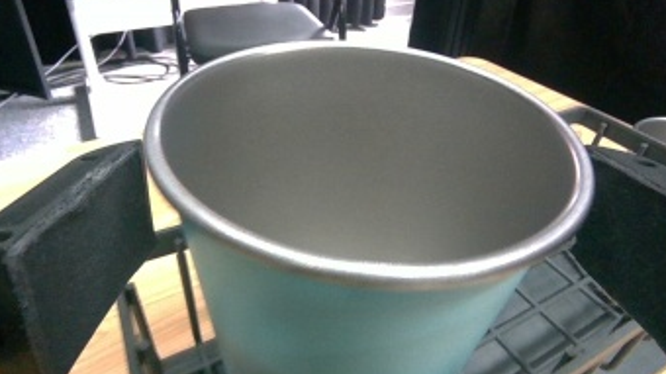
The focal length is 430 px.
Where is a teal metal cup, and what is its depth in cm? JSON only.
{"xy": [377, 181], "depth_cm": 13.6}
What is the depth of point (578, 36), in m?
1.216
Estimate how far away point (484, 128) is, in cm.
11.2
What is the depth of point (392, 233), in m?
0.138
